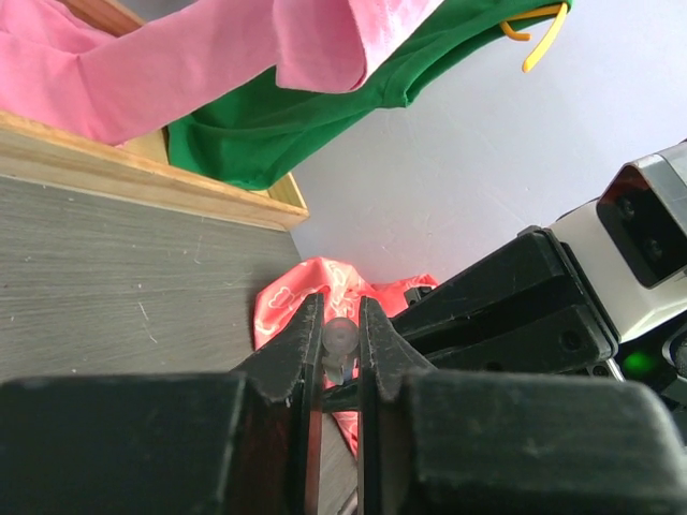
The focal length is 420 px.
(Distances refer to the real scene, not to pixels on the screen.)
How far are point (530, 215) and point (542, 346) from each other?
545mm

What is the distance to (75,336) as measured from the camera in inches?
11.75

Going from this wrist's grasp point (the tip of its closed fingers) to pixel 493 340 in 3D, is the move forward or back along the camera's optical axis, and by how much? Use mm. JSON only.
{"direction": "forward", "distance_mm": 27}

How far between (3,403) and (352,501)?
565 millimetres

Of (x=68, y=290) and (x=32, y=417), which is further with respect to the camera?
(x=68, y=290)

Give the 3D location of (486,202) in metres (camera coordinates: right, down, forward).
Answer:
(0.232, -0.092, 0.680)

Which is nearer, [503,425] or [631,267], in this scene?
[503,425]

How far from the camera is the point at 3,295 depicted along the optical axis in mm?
268

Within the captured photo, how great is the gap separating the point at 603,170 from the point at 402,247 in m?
0.328

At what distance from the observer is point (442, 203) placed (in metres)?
0.703

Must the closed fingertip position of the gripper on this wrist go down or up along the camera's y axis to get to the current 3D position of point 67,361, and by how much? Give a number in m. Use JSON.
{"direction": "down", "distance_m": 0.053}

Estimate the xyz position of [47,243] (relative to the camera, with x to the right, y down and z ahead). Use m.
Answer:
(-0.223, -0.012, 0.313)

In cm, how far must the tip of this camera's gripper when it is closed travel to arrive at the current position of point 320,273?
39.2

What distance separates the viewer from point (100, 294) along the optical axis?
1.096ft

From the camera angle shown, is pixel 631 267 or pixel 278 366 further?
pixel 631 267

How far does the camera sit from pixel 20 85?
0.326 m

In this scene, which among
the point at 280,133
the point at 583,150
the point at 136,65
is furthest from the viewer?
the point at 583,150

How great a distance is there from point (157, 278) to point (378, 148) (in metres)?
0.470

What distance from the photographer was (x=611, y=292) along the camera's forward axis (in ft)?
0.570

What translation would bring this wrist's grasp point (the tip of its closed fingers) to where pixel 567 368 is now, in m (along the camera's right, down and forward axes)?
(0.090, 0.026, 0.014)

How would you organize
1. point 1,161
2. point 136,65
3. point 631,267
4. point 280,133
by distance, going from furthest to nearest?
1. point 280,133
2. point 136,65
3. point 1,161
4. point 631,267

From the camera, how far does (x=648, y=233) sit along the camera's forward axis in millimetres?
158

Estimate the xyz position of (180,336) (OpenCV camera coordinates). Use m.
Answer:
(-0.153, 0.072, 0.392)

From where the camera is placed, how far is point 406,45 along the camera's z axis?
0.443m

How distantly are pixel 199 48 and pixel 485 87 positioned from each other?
0.521 meters

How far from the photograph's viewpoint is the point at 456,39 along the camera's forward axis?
0.420 meters

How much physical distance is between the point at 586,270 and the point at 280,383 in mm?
158
